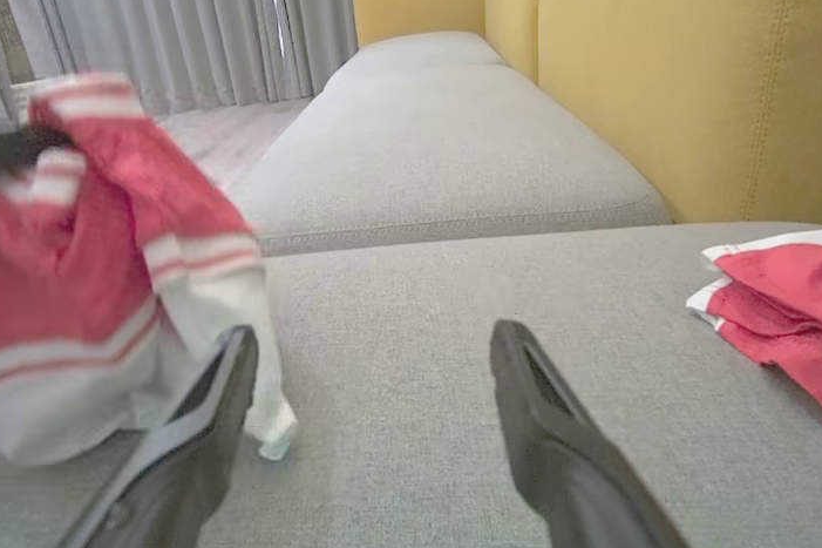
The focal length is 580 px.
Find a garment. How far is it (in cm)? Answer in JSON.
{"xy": [90, 252], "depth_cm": 24.7}
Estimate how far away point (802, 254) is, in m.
0.305
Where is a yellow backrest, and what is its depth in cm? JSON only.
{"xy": [820, 6], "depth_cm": 47.4}
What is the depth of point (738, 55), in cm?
54.1
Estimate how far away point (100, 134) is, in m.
0.249
